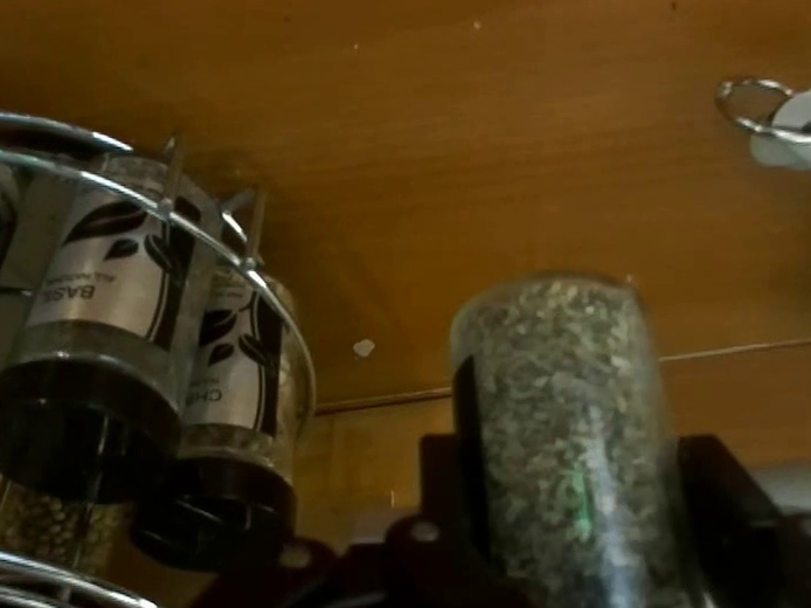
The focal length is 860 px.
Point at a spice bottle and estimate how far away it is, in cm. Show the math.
Pixel: (561, 420)
Endpoints: (483, 496), (675, 457)
Span in the image = √((675 − 483)² + (496 − 457)²) = 196 px
Actual span ≈ 3.7 cm
Distance = focal length × actual span ÷ span in the image = 860 × 3.7 ÷ 196 = 16.2 cm
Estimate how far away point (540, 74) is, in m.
0.25
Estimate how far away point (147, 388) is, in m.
0.21
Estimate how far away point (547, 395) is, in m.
0.16
